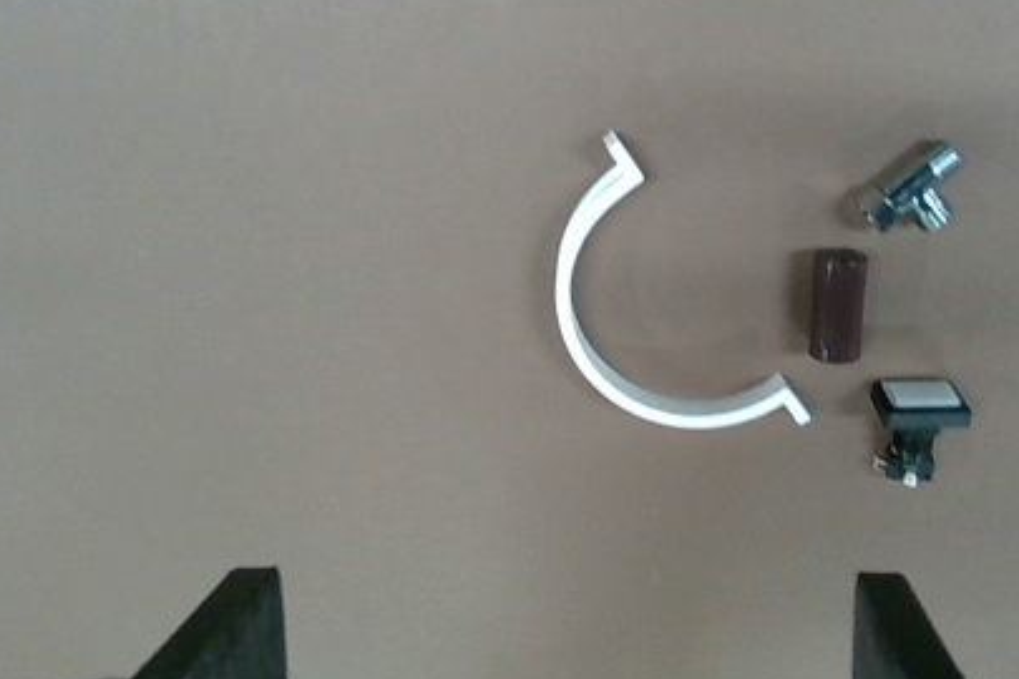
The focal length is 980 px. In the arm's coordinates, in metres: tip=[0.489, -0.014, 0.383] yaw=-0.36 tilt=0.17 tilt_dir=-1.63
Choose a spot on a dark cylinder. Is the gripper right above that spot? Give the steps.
Dark cylinder: at (836, 267)
Where the gripper would land: (573, 198)
Offset right in the picture ≈ 0.143 m
Offset up in the picture ≈ -0.039 m
Picture right, in the arm's axes = (cos(yaw), sin(yaw)) = (cos(-0.36), sin(-0.36)) = (0.936, -0.352)
Picture up, in the arm's axes = (-sin(yaw), cos(yaw)) = (0.352, 0.936)
Move = offset right × picture right + offset up × picture up = 0.143 × (0.936, -0.352) + (-0.039) × (0.352, 0.936) = (0.120, -0.087) m
New position = tip + move = (0.489, -0.014) + (0.120, -0.087) = (0.609, -0.101) m
Distance to move = √(0.120² + (-0.087)²) = 0.148 m
Lined up (within 0.02 m)? 0.148 ≥ 0.02, so no
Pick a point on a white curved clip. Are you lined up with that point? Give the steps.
White curved clip: at (748, 406)
Where the gripper would land: (573, 198)
Offset right in the picture ≈ 0.097 m
Offset up in the picture ≈ -0.124 m
Picture right, in the arm's axes = (cos(yaw), sin(yaw)) = (cos(-0.36), sin(-0.36)) = (0.936, -0.352)
Picture up, in the arm's axes = (-sin(yaw), cos(yaw)) = (0.352, 0.936)
Move = offset right × picture right + offset up × picture up = 0.097 × (0.936, -0.352) + (-0.124) × (0.352, 0.936) = (0.047, -0.150) m
New position = tip + move = (0.489, -0.014) + (0.047, -0.150) = (0.536, -0.164) m
Distance to move = √(0.047² + (-0.150)²) = 0.157 m
Lined up (within 0.02 m)? 0.157 ≥ 0.02, so no
